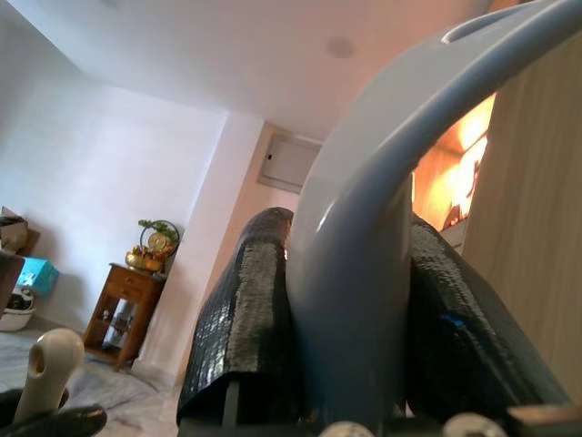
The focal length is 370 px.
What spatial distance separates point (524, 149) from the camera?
0.86m

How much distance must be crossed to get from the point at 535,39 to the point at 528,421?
0.08 meters

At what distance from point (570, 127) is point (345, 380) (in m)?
1.05

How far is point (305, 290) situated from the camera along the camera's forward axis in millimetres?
63

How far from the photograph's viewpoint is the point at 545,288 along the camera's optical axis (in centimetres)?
80.1

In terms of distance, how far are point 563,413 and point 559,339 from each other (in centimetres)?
91.5

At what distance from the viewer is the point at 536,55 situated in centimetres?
8.6

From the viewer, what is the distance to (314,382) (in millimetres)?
63

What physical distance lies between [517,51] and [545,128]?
38.21 inches

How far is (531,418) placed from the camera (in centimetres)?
7.3

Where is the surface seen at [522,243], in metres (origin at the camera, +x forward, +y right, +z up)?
(0.819, 0.525, -0.067)

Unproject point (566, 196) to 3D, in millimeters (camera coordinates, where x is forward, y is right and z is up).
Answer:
(830, 633, 41)

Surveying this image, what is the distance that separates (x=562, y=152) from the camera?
0.85 m

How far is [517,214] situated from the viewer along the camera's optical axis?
0.83 metres

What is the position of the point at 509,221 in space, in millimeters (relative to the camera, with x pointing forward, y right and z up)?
(830, 502, -18)

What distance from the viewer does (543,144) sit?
0.86m
